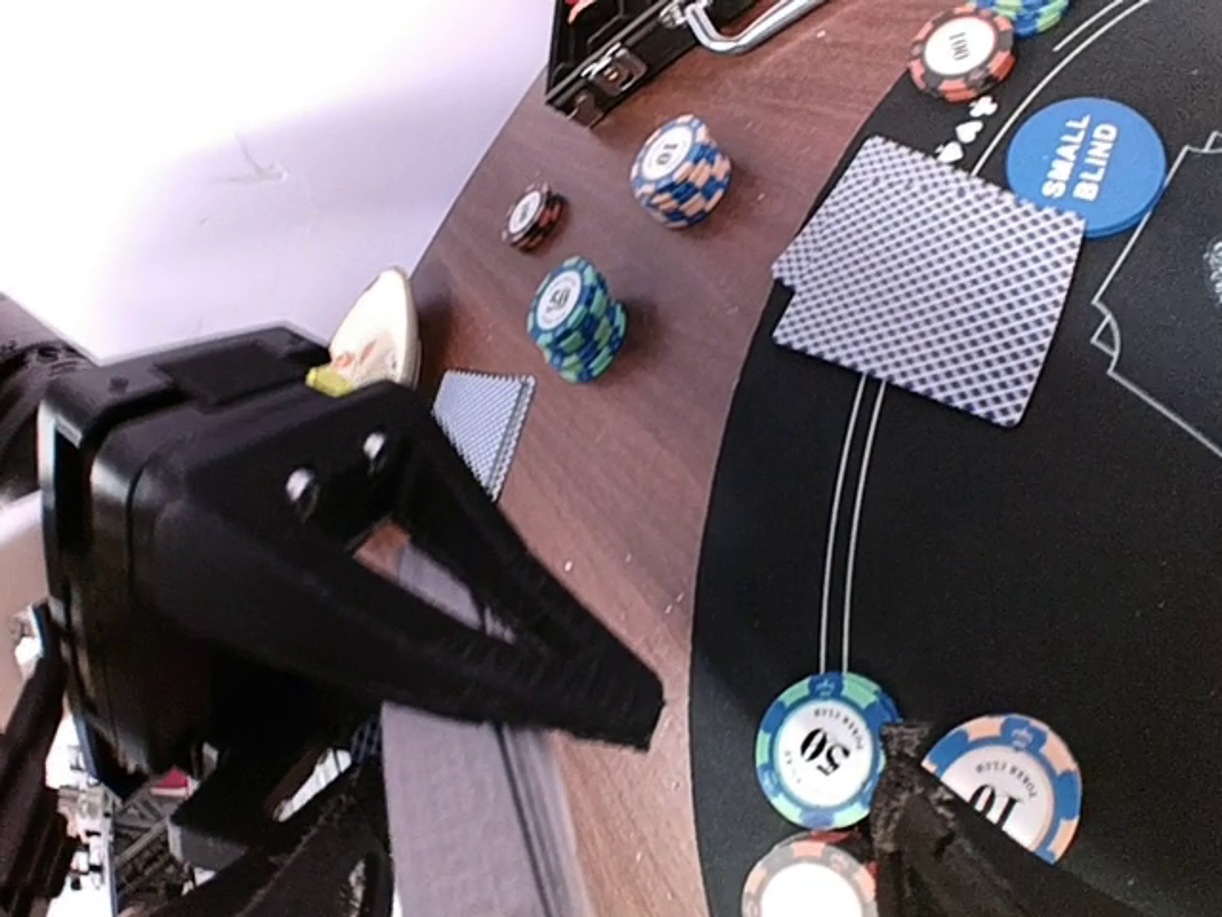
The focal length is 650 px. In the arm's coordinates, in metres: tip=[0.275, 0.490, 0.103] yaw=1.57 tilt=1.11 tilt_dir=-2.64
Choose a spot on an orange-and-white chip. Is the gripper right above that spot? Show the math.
Orange-and-white chip: pixel (810, 885)
Where the gripper would land: (630, 800)
Gap right in the picture ≈ -0.007 m (measured in the arm's xy plane; from this camera angle, the point appears right of the landing spot)
Gap up in the picture ≈ -0.028 m
Picture right, in the arm's axes = (cos(yaw), sin(yaw)) = (cos(1.57), sin(1.57)) = (0.001, 1.000)
Picture up, in the arm's axes = (-sin(yaw), cos(yaw)) = (-1.000, 0.001)
Move = gap right × picture right + gap up × picture up = -0.007 × (0.001, 1.000) + (-0.028) × (-1.000, 0.001) = (0.028, -0.007) m
Goal = tip + move = (0.275, 0.490) + (0.028, -0.007) = (0.303, 0.483) m
Distance to move = √(0.028² + (-0.007)²) = 0.029 m
Lined up (within 0.02 m)? 0.029 ≥ 0.02, so no
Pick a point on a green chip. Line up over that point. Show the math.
Green chip: pixel (825, 726)
Where the gripper would land: (630, 800)
Gap right in the picture ≈ -0.003 m
Gap up in the picture ≈ 0.013 m
Picture right, in the arm's axes = (cos(yaw), sin(yaw)) = (cos(1.57), sin(1.57)) = (0.001, 1.000)
Picture up, in the arm's axes = (-sin(yaw), cos(yaw)) = (-1.000, 0.001)
Move = gap right × picture right + gap up × picture up = -0.003 × (0.001, 1.000) + 0.013 × (-1.000, 0.001) = (-0.013, -0.003) m
Goal = tip + move = (0.275, 0.490) + (-0.013, -0.003) = (0.262, 0.487) m
Distance to move = √((-0.013)² + (-0.003)²) = 0.013 m
Lined up before moving (within 0.02 m)? 0.013 < 0.02, so yes
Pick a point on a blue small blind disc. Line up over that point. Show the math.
Blue small blind disc: pixel (1085, 163)
Where the gripper would land: (630, 800)
Gap right in the picture ≈ 0.109 m
Gap up in the picture ≈ 0.137 m
Picture right, in the arm's axes = (cos(yaw), sin(yaw)) = (cos(1.57), sin(1.57)) = (0.001, 1.000)
Picture up, in the arm's axes = (-sin(yaw), cos(yaw)) = (-1.000, 0.001)
Move = gap right × picture right + gap up × picture up = 0.109 × (0.001, 1.000) + 0.137 × (-1.000, 0.001) = (-0.137, 0.109) m
Goal = tip + move = (0.275, 0.490) + (-0.137, 0.109) = (0.138, 0.599) m
Distance to move = √((-0.137)² + 0.109²) = 0.175 m
Lined up before moving (within 0.02 m)? 0.175 ≥ 0.02, so no
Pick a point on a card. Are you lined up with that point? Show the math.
Card: pixel (930, 277)
Where the gripper would land: (630, 800)
Gap right in the picture ≈ 0.051 m
Gap up in the picture ≈ 0.127 m
Picture right, in the arm's axes = (cos(yaw), sin(yaw)) = (cos(1.57), sin(1.57)) = (0.001, 1.000)
Picture up, in the arm's axes = (-sin(yaw), cos(yaw)) = (-1.000, 0.001)
Move = gap right × picture right + gap up × picture up = 0.051 × (0.001, 1.000) + 0.127 × (-1.000, 0.001) = (-0.127, 0.051) m
Goal = tip + move = (0.275, 0.490) + (-0.127, 0.051) = (0.148, 0.541) m
Distance to move = √((-0.127)² + 0.051²) = 0.137 m
Lined up (within 0.02 m)? 0.137 ≥ 0.02, so no
